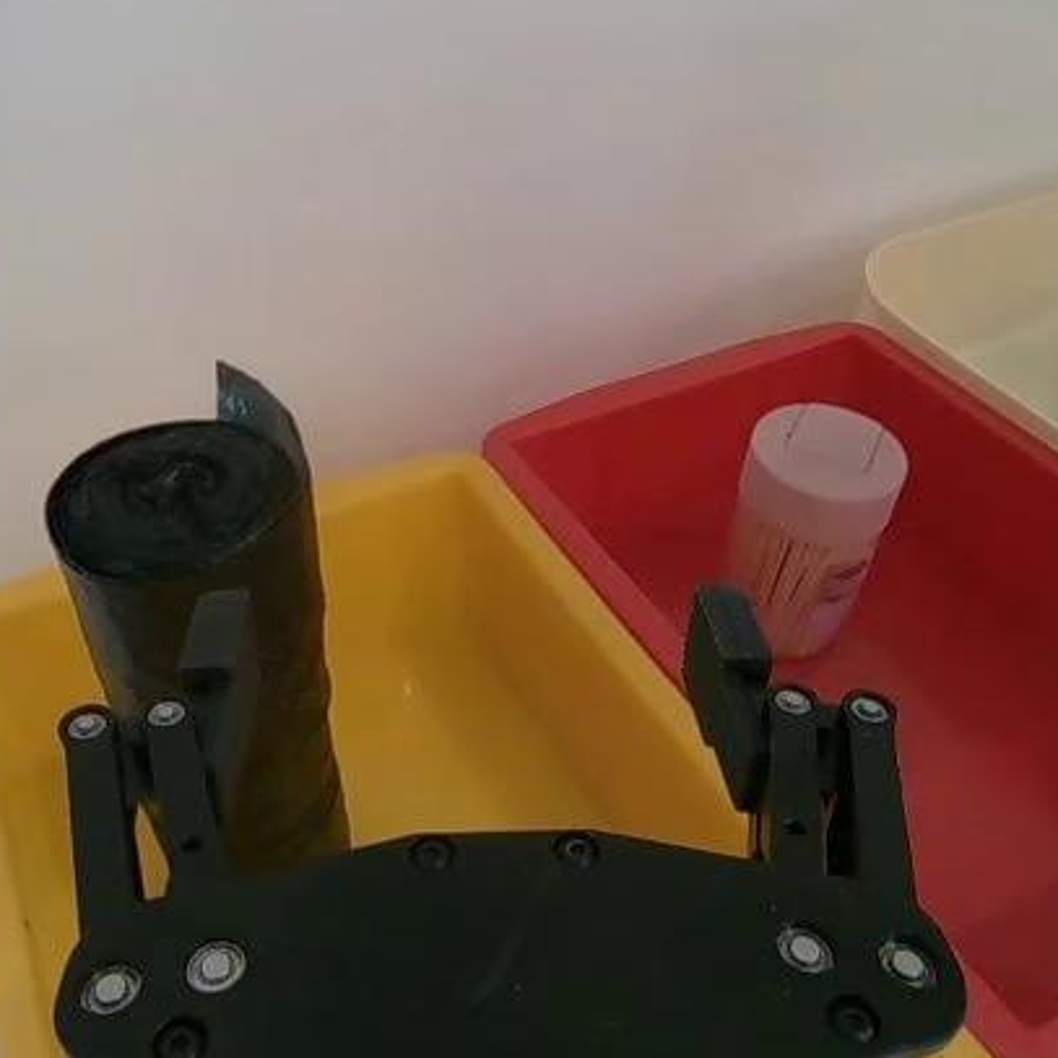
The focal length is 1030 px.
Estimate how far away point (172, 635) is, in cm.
18.7
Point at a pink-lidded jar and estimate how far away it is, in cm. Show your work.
Position in the image: (825, 471)
Edges: (739, 503), (873, 555)
Size in pixels = √((873 − 739)² + (555 − 503)²) = 144 px
Actual size ≈ 4.8 cm
Depth = focal length × actual size / size in pixels = 1030 × 4.8 / 144 = 34.3 cm
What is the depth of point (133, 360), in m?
0.34
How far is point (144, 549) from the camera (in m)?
0.18
